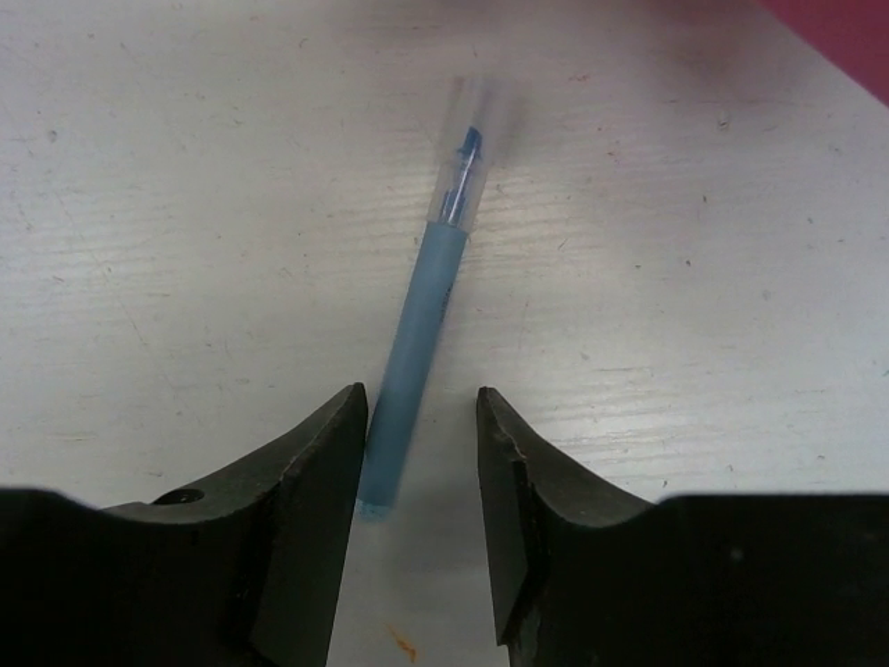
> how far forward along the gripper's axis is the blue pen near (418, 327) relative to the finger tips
14 mm.
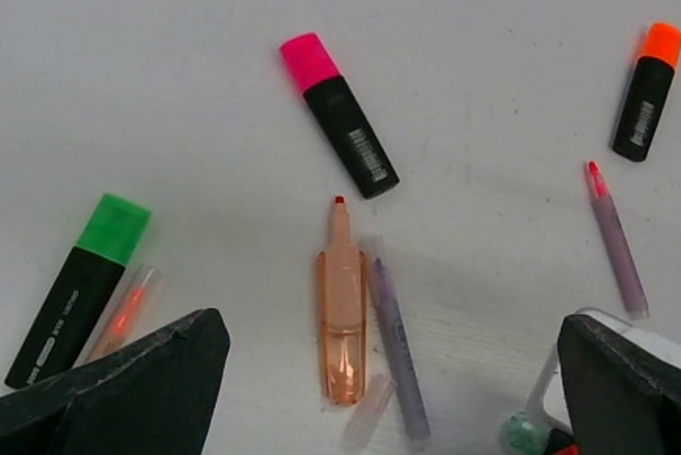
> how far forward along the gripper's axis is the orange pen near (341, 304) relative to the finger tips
108 mm.
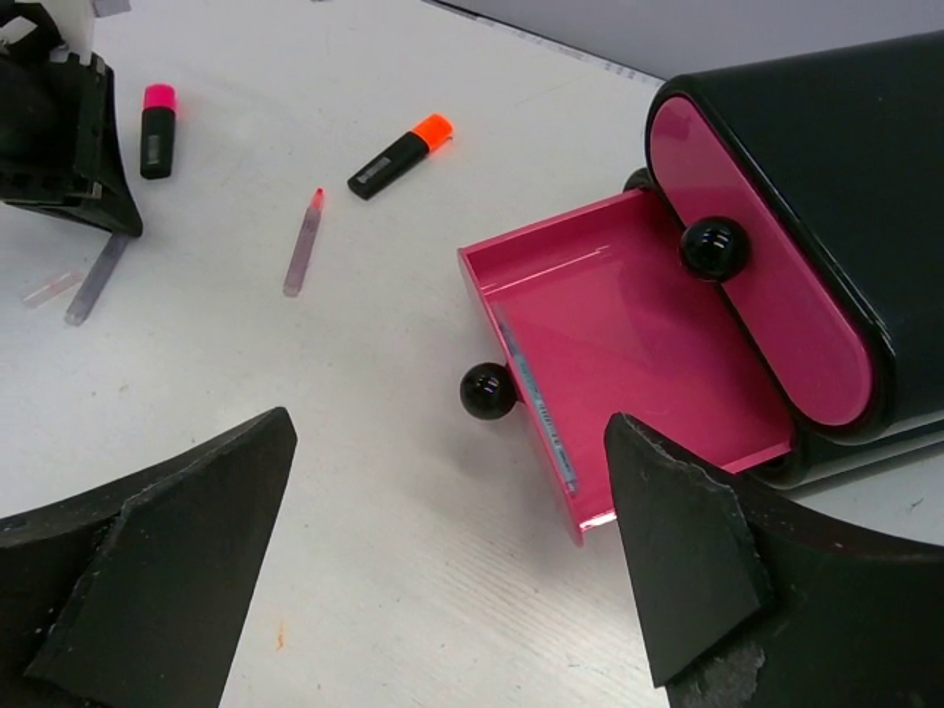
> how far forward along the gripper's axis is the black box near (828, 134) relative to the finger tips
158 mm.
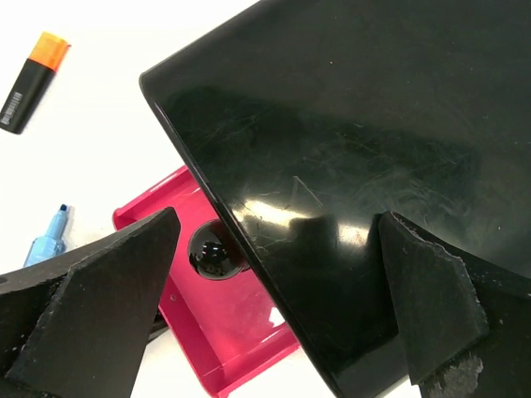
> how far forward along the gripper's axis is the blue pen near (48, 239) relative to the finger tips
82 mm.
